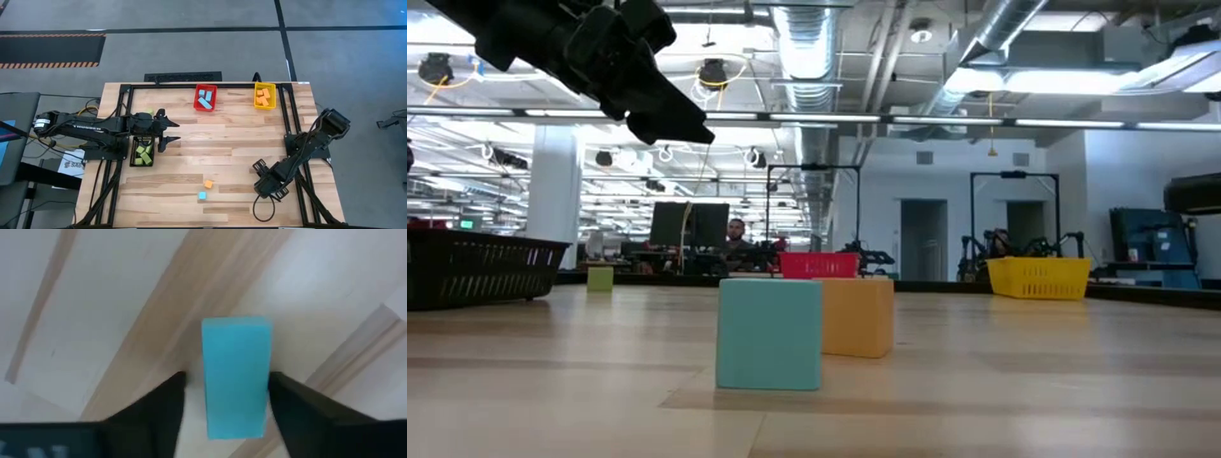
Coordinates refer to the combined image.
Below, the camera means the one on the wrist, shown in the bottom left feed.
What horizontal-and-vertical displacement aligns the gripper with the light blue bar @ (237, 377)? Right by 0.2 cm, then up by 1.4 cm.
